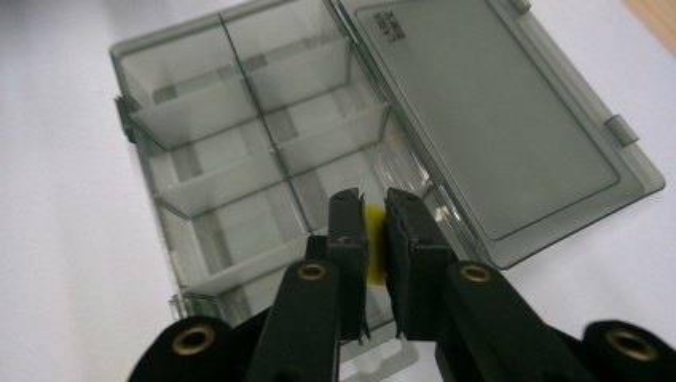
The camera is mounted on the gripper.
Query: Tell me how much more distant point column 450, row 148 is than point column 295, row 293.
Options: 14.3 centimetres | 6.5 centimetres
Result: 14.3 centimetres
Query: Of the two, point column 523, row 59 and point column 337, row 56, which is closest to the camera?
Options: point column 337, row 56 | point column 523, row 59
Result: point column 337, row 56
Query: distance point column 295, row 293 and point column 450, row 148
Options: 7.2 centimetres | 4.8 centimetres | 16.7 centimetres | 11.0 centimetres
Result: 16.7 centimetres
Query: I want to know how far point column 286, row 260 is from the camera.
Options: 12.1 centimetres | 8.1 centimetres | 18.3 centimetres | 5.4 centimetres
Result: 18.3 centimetres
